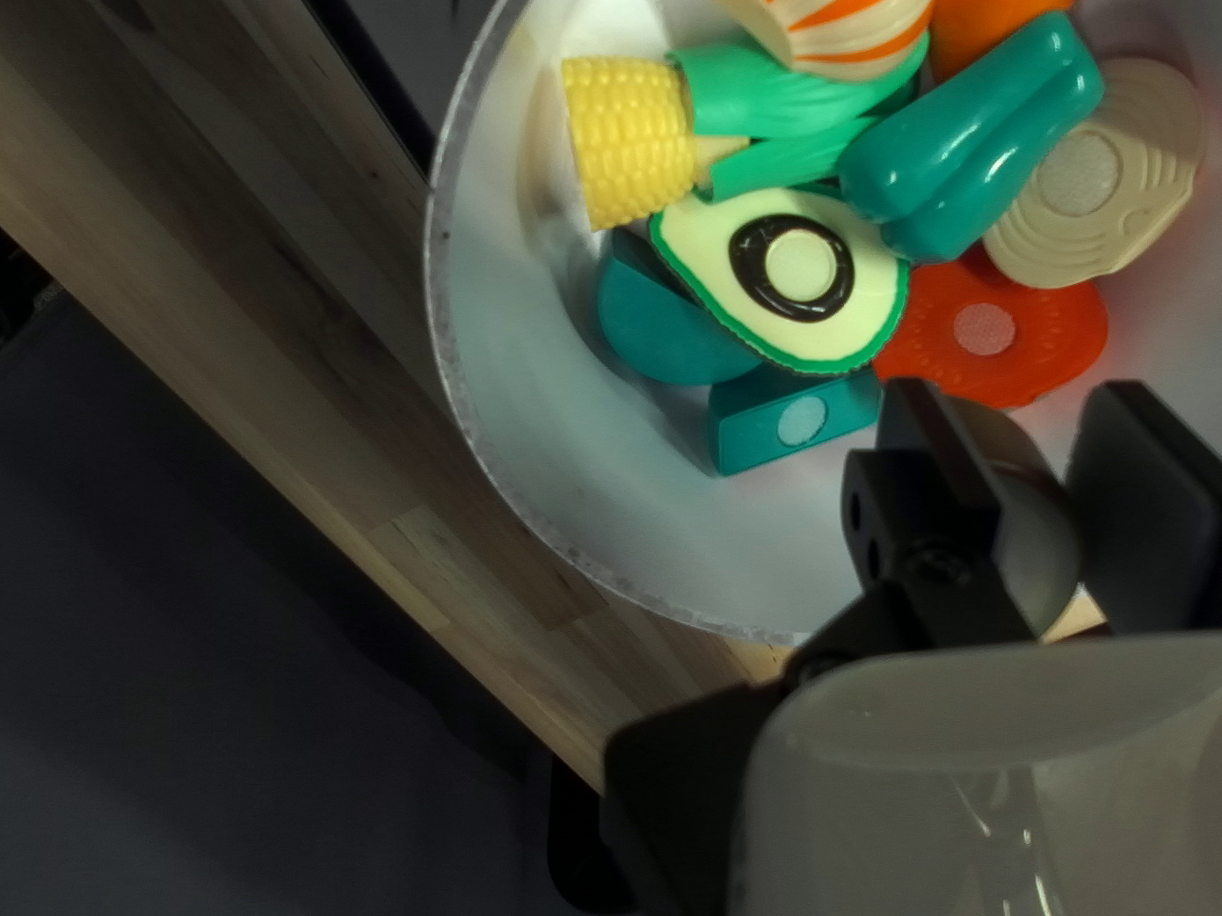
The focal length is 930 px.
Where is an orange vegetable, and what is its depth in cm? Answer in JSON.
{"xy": [998, 337], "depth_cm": 23.8}
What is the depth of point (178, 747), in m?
0.395
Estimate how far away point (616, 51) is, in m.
0.211
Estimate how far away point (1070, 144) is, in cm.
21.2
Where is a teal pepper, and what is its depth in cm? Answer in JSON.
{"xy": [939, 165], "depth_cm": 19.6}
